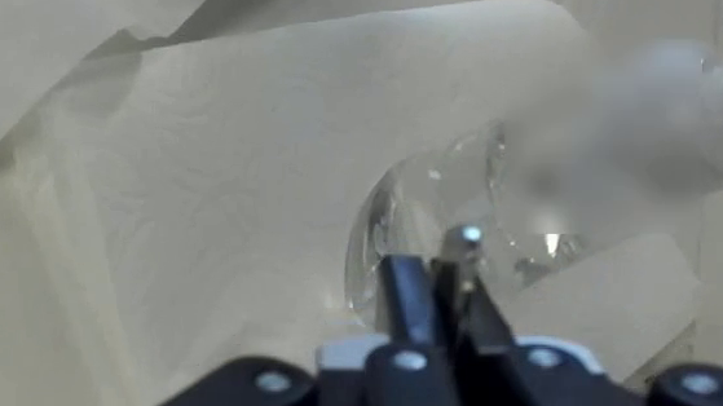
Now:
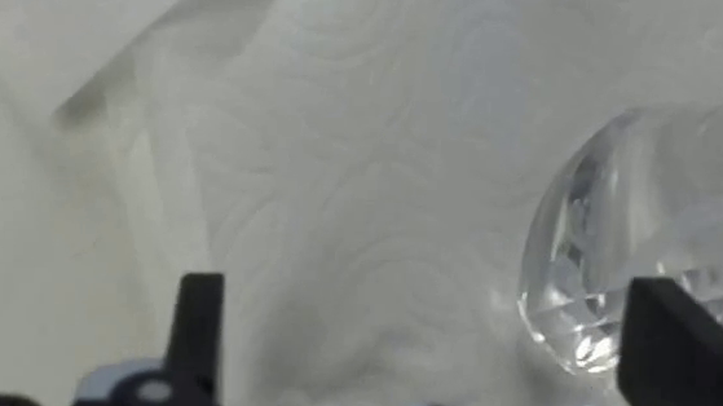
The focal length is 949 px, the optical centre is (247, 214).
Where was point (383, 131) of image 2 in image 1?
[227, 171]
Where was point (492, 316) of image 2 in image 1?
[328, 314]
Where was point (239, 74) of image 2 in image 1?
[117, 126]
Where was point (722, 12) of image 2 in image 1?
[465, 84]
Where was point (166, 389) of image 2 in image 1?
on the gripper
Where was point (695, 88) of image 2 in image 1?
[454, 139]
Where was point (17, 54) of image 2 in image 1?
out of view
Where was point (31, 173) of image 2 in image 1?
out of view
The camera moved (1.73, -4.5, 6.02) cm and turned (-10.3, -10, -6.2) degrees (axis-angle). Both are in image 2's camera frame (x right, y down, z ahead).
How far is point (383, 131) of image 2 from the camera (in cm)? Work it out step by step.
Same point in image 1: (227, 171)
Lens distortion: small
Corrected for the turn = (227, 171) rotated by (10.3, 10, 6.2) degrees = (410, 2)
Parallax in y = 2 − 131 = -129 px
Pixels from centre = 2 − 214 = -212 px
Depth = (focal length × move down − pixels from centre × move ahead) ÷ parallax = (949 × (-4.5) − (-212) × 6.02) ÷ (-129) = (-4270.5 − (-1276.24)) ÷ (-129) = -2994.26 ÷ (-129) = 23.2 cm
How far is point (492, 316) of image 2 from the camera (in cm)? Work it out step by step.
Same point in image 1: (328, 314)
Lens distortion: small
Corrected for the turn = (328, 314) rotated by (10.3, 10, 6.2) degrees = (496, 161)
Parallax in y = 161 − 316 = -155 px
Pixels from centre = 161 − 214 = -53 px
Depth = (focal length × move down − pixels from centre × move ahead) ÷ parallax = (949 × (-4.5) − (-53) × 6.02) ÷ (-155) = (-4270.5 − (-319.06)) ÷ (-155) = -3951.44 ÷ (-155) = 25.5 cm
